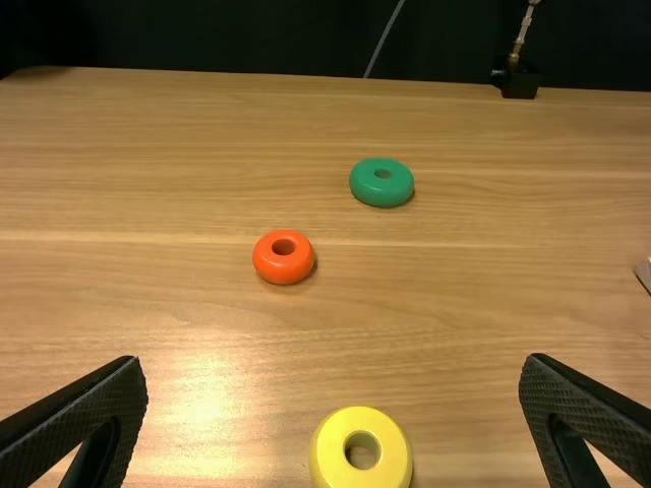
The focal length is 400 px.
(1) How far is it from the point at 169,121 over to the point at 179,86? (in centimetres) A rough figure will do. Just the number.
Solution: 10
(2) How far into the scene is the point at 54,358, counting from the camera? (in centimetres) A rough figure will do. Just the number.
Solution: 23
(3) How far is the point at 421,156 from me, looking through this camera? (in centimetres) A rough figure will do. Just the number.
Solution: 42
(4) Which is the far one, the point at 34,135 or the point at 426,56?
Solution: point at 426,56
